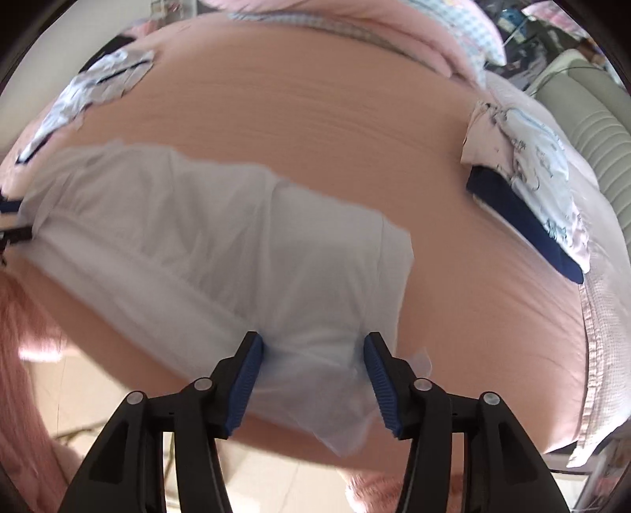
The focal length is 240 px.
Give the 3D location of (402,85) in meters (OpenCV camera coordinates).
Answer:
(0.153, -0.329, 0.313)

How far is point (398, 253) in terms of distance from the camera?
128 millimetres

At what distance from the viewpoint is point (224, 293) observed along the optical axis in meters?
0.12

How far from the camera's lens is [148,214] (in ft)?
0.45

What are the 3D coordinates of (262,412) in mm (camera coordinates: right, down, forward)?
(-29, 78, 118)

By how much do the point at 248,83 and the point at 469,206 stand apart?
321 millimetres

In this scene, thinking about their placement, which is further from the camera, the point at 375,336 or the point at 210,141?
the point at 210,141

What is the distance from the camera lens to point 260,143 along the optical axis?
0.657 ft

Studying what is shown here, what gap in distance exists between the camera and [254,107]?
0.23 m

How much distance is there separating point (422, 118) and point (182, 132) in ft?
1.01

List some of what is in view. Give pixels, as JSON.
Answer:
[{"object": "navy band", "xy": [530, 225]}]

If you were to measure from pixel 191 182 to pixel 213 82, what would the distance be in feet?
0.82

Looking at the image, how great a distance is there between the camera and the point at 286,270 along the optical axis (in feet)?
0.40

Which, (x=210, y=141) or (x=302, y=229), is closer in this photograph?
(x=302, y=229)

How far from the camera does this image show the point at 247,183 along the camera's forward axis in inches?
5.32

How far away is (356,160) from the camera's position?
207 mm

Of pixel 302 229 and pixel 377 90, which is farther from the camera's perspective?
pixel 377 90

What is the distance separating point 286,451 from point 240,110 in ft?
1.03
